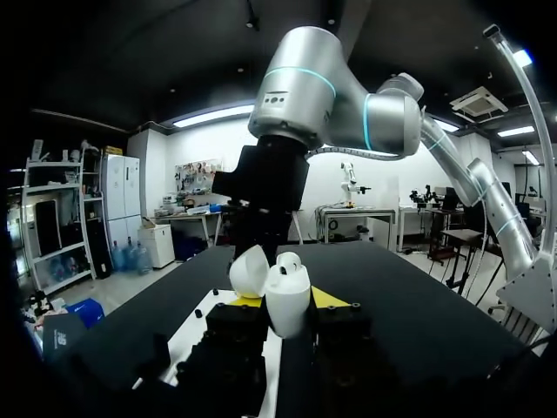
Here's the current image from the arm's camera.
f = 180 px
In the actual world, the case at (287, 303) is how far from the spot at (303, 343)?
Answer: 17.9 cm
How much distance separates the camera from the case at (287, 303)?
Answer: 8.3 cm
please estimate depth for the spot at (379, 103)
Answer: 21.3 cm
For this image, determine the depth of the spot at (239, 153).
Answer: 307.3 cm
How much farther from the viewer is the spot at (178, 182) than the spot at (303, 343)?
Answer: 294.9 cm
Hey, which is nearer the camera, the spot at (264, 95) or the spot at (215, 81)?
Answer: the spot at (264, 95)
